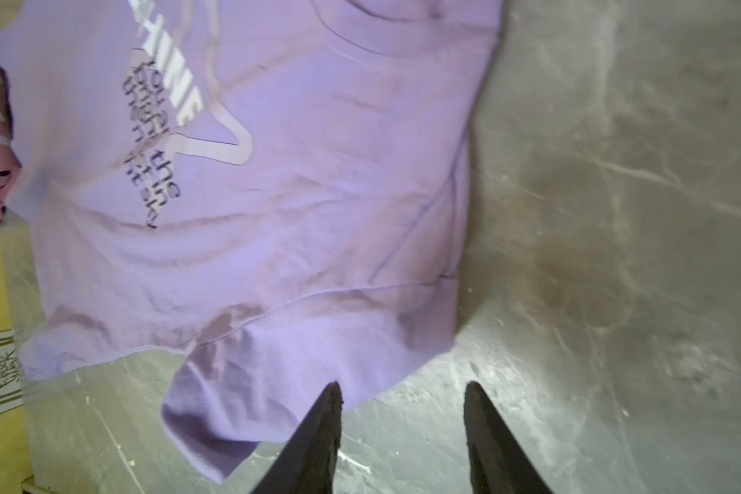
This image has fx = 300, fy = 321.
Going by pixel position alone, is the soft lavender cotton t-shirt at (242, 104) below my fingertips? no
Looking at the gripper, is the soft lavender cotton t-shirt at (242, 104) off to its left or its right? left
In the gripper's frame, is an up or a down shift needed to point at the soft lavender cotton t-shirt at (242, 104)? up
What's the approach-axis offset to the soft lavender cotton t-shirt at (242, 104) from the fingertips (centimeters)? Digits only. 13.6
